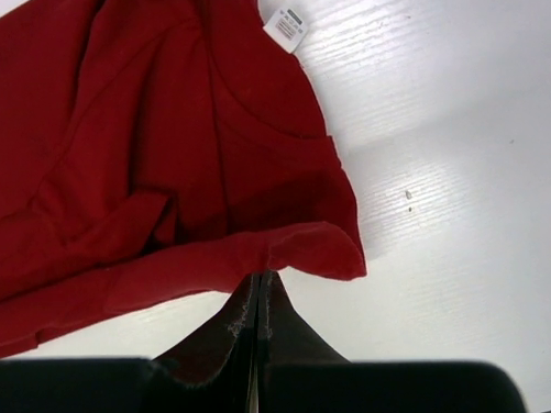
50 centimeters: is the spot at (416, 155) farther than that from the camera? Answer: no
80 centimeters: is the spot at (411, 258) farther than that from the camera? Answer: no
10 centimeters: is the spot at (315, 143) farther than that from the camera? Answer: yes
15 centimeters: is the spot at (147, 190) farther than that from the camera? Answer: yes
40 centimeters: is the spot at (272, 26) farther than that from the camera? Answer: no
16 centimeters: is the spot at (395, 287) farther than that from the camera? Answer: yes
